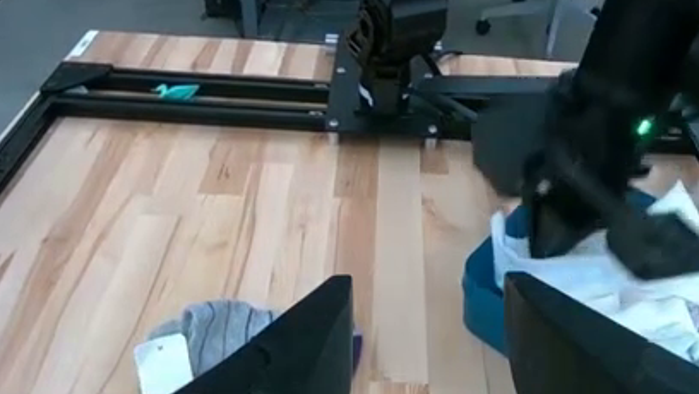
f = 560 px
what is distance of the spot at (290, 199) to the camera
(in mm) around 551 mm
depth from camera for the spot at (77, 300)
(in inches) around 18.2 in
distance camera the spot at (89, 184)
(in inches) around 22.1 in
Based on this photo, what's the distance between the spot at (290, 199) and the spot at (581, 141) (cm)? around 31.4 cm
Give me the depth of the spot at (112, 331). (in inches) around 17.4 in
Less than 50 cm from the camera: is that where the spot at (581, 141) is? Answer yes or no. yes
